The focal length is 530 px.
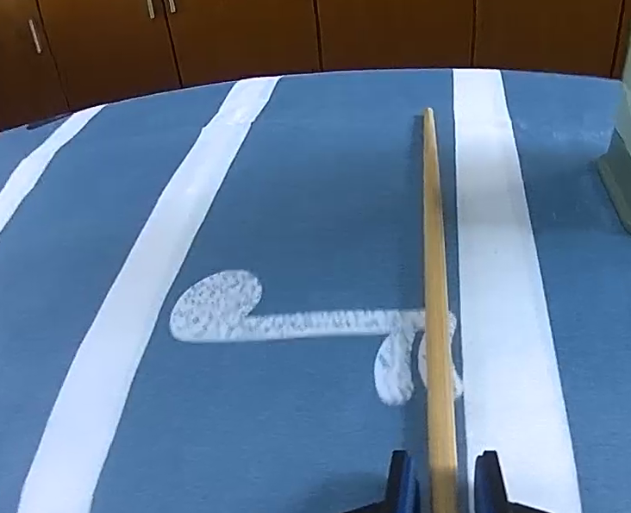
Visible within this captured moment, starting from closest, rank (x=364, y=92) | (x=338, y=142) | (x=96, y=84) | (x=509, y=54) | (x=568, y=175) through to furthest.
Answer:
(x=568, y=175), (x=338, y=142), (x=364, y=92), (x=509, y=54), (x=96, y=84)

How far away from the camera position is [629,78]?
0.172 m

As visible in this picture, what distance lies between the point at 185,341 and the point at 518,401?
10.6cm

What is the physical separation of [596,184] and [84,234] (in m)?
0.228

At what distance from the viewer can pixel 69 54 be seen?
1302mm

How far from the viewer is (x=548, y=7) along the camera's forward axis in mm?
1108

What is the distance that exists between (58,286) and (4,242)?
69mm

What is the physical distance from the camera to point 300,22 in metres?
1.225

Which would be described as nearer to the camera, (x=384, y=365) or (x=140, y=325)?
(x=384, y=365)

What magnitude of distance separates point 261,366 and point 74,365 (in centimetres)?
7.1

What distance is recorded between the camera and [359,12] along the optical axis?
1.192 m

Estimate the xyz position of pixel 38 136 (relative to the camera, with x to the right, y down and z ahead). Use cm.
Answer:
(-20.0, -9.0, 33.4)

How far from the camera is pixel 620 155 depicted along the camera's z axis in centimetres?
18.8

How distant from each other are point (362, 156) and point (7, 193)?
215 mm

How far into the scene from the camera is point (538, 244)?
17.9 centimetres

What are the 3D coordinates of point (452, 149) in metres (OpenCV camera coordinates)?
(0.060, -0.050, 0.232)

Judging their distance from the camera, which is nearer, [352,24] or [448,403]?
[448,403]

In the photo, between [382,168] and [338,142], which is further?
[338,142]

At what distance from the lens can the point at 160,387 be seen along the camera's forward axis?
0.517ft

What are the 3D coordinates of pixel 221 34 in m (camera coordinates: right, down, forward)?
(-0.260, -0.564, 1.257)

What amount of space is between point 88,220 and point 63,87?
54.74 inches

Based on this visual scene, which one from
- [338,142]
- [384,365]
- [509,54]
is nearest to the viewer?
[384,365]

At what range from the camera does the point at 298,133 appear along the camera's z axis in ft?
0.854
